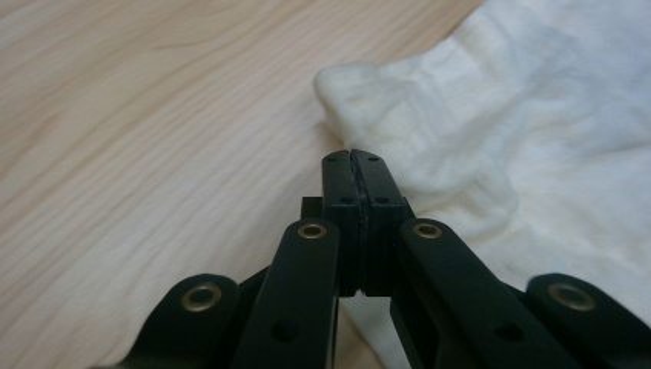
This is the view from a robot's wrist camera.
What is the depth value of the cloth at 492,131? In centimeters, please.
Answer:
11.8 centimeters.
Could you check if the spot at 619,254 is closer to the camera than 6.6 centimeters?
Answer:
No.
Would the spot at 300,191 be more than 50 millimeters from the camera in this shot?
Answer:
Yes.
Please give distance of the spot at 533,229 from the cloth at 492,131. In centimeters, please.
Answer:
3.8 centimeters.
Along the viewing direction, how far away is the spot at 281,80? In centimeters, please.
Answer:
12.5 centimeters.
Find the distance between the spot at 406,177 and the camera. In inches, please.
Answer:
3.9 inches.
